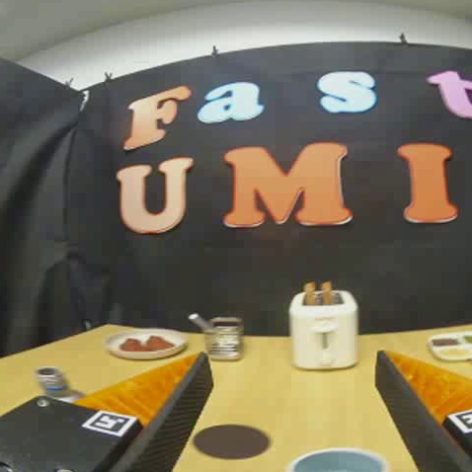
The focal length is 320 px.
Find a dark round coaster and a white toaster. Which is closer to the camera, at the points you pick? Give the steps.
Dark round coaster: at (224, 440), depth ≈ 33.4 cm
White toaster: at (326, 322), depth ≈ 56.0 cm
Depths: 33.4 < 56.0
Closer: dark round coaster
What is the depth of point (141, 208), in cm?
95.9
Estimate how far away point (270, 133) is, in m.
0.868
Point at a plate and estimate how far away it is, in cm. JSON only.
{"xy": [141, 334], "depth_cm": 78.1}
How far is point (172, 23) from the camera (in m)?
1.094
